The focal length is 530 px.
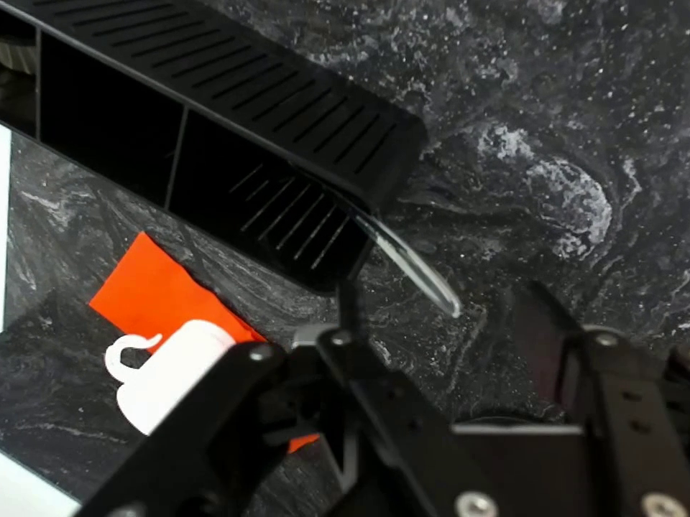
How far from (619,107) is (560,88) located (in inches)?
1.17

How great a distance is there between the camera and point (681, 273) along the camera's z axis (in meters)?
0.298

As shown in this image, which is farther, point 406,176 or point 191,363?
point 191,363

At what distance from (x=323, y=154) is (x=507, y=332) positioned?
8.03 inches

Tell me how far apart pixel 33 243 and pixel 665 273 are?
1.703 ft

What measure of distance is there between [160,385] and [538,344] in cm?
35.5

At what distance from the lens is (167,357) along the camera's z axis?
444 mm

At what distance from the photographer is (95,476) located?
0.559 metres

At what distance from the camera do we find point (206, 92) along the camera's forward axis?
0.232 metres

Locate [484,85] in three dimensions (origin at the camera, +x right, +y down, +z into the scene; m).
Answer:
(0.074, -0.092, 0.280)

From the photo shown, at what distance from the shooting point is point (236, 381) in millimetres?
106

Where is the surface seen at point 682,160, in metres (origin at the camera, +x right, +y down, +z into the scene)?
(0.171, -0.050, 0.267)

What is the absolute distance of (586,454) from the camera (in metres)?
0.091

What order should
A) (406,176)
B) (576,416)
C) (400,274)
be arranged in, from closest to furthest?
(576,416) < (406,176) < (400,274)

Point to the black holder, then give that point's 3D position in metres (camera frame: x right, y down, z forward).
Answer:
(285, 93), at (-0.030, -0.083, 0.264)

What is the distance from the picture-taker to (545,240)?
31.6 centimetres

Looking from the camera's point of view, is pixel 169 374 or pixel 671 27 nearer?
pixel 671 27

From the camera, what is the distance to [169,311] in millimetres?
480
